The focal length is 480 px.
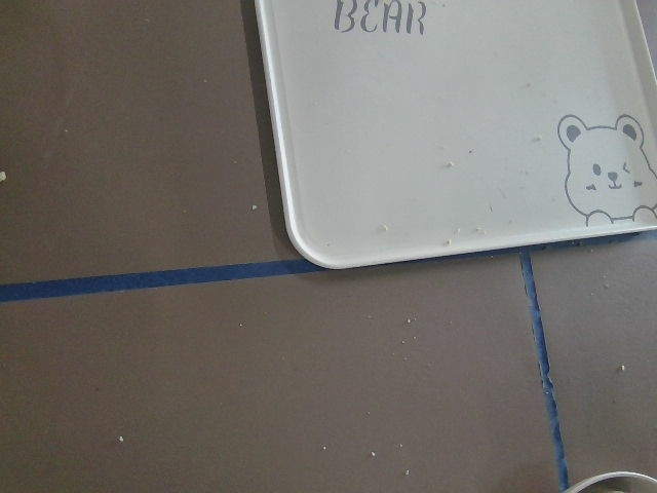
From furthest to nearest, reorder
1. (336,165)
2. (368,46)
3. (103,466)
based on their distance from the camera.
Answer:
1. (368,46)
2. (336,165)
3. (103,466)

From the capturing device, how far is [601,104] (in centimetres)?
44.0

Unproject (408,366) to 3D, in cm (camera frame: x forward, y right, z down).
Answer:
(33.8, 5.6, 8.3)

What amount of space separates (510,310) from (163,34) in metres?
0.322

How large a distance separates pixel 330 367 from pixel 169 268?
4.81 inches

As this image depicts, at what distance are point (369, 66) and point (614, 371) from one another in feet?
1.049

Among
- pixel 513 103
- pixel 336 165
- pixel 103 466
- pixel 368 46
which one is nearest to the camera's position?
pixel 103 466

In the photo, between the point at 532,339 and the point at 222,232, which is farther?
the point at 532,339

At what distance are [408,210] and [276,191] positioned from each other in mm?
100

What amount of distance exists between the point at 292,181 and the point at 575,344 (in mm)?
264

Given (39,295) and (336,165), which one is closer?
(39,295)

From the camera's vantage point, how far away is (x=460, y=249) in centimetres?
36.0

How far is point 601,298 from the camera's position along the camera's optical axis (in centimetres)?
40.4

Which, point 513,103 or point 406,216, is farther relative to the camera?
point 513,103

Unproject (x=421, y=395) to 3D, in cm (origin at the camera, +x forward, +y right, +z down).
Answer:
(33.8, 6.5, 10.4)

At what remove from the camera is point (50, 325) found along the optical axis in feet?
0.894

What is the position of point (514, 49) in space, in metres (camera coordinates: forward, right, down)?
(0.417, 0.163, -0.175)

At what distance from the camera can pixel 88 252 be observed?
28.5cm

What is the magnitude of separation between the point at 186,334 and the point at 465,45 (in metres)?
0.320

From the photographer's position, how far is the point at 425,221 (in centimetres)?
35.9

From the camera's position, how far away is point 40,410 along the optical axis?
0.264 metres

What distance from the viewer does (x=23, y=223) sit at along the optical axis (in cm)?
27.6

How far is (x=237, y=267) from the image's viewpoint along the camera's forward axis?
1.021ft
